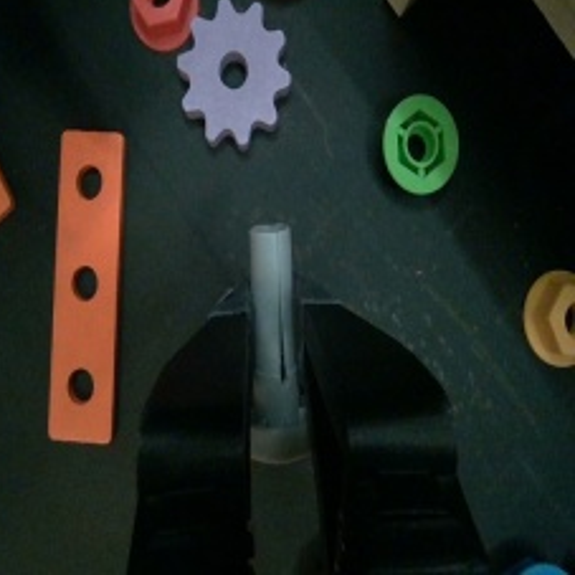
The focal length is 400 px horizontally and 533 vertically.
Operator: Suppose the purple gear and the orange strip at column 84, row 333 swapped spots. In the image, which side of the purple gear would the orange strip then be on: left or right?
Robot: right
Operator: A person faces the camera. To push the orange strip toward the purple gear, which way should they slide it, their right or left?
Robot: left
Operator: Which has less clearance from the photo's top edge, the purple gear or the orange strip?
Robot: the purple gear
